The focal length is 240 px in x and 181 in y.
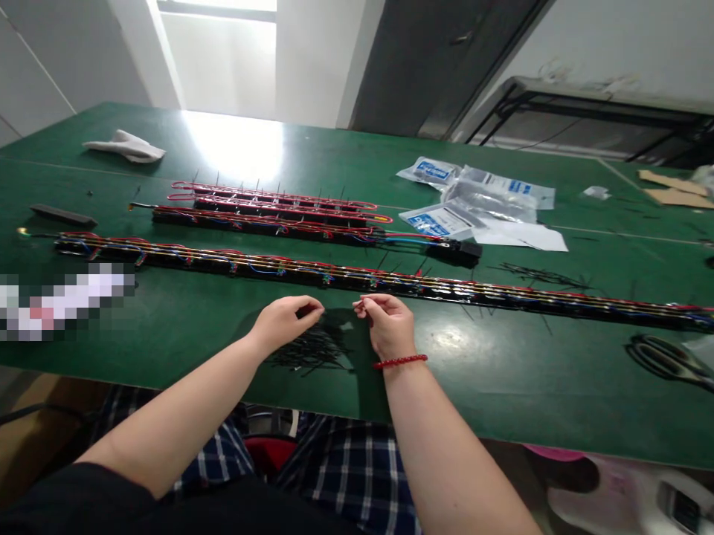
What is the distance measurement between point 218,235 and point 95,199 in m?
0.371

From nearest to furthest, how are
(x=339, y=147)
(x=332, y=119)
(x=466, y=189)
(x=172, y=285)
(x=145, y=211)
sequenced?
(x=172, y=285) < (x=145, y=211) < (x=466, y=189) < (x=339, y=147) < (x=332, y=119)

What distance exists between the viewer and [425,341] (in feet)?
1.445

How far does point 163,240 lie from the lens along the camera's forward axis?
1.384 ft

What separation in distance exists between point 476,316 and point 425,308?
9.0 cm

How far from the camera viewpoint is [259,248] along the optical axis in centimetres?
47.8

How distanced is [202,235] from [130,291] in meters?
0.205

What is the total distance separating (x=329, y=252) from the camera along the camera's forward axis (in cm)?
51.9

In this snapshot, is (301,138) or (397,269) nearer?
(397,269)

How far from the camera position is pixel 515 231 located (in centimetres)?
73.7

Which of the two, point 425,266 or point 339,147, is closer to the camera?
point 425,266

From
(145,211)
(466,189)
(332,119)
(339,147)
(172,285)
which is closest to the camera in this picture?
(172,285)

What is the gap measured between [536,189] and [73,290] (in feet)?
4.083

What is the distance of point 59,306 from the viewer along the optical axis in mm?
283

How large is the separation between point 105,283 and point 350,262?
46.3 centimetres

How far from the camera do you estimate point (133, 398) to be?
304 millimetres

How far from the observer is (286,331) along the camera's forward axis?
317mm

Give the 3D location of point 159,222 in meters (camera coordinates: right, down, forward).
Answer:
(-0.449, -0.140, 0.456)

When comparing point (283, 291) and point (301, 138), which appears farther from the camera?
point (301, 138)

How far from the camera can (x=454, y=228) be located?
2.234 ft

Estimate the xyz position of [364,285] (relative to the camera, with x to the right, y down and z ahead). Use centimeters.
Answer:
(1.1, 4.5, 46.7)

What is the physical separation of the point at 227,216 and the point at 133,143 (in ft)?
1.824

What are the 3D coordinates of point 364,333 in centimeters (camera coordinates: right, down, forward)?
(1.0, 14.4, 40.9)
